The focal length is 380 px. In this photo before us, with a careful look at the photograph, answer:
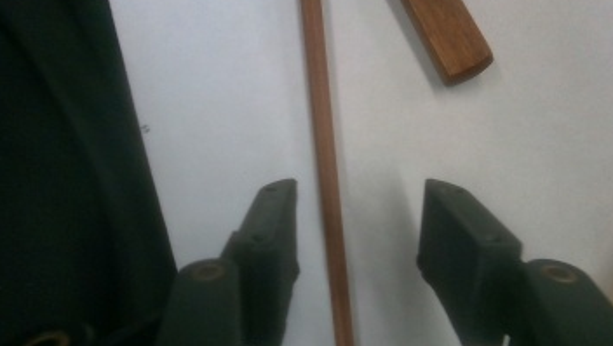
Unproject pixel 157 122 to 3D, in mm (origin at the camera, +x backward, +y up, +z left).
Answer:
(-135, 18, 52)

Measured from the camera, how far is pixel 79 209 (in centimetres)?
17.9

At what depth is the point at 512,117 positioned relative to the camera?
0.399 ft

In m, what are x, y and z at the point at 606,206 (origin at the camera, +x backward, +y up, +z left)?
(-0.116, -0.011, -0.096)

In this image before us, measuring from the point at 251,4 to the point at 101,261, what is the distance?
133mm

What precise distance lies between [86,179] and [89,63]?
5.9 cm

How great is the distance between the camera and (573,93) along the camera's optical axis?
0.394ft

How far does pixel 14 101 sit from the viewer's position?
18.5 centimetres

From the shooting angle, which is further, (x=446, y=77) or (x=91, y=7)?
(x=91, y=7)

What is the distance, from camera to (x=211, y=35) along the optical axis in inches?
5.36

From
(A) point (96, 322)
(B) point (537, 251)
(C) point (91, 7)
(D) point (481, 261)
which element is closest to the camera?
(D) point (481, 261)

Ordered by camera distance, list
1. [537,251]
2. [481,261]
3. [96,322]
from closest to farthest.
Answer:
1. [481,261]
2. [537,251]
3. [96,322]

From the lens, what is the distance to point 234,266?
0.069 m

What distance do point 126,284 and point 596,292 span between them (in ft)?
0.594

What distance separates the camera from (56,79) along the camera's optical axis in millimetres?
193

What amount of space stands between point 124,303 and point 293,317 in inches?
3.88

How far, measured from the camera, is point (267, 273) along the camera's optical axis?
0.071m

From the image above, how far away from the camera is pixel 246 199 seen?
12.9cm

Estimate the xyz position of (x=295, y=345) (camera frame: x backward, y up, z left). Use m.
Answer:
(-0.122, -0.056, 0.004)

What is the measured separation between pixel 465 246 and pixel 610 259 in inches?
3.06

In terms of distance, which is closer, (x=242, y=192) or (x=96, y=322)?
(x=242, y=192)

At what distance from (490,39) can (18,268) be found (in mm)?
211
